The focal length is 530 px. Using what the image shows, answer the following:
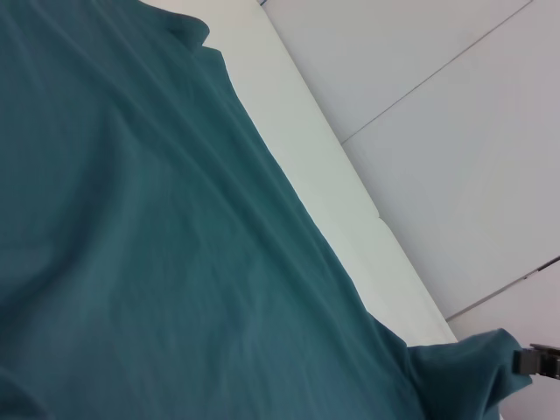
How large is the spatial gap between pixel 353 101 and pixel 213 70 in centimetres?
49.4

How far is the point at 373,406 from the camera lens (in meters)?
0.426

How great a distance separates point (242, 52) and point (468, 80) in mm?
392

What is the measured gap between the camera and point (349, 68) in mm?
1036

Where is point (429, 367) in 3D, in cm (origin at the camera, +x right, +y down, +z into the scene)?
(15.0, 14.8, 51.9)

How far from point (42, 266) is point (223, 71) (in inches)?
16.43

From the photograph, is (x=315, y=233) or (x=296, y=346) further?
(x=315, y=233)

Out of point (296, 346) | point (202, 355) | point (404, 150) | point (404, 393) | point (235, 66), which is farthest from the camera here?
point (404, 150)

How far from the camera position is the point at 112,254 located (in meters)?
0.281

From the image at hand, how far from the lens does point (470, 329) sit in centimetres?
86.4

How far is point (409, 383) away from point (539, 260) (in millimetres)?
418

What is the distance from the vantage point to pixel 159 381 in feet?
0.867

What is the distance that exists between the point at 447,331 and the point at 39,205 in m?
0.688

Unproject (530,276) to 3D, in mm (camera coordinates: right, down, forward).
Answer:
(394, 96, 828)

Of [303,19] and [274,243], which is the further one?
[303,19]

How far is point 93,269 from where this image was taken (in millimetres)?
259

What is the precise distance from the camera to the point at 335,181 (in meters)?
0.806

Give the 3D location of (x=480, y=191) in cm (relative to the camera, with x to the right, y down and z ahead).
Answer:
(33.8, -3.7, 87.9)

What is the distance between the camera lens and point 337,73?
1.050m

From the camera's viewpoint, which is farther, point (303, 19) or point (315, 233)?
point (303, 19)

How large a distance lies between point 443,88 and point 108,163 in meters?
0.745

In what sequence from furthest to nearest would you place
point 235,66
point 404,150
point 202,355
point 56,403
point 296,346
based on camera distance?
point 404,150 > point 235,66 > point 296,346 > point 202,355 > point 56,403

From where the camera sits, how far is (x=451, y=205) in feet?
2.957
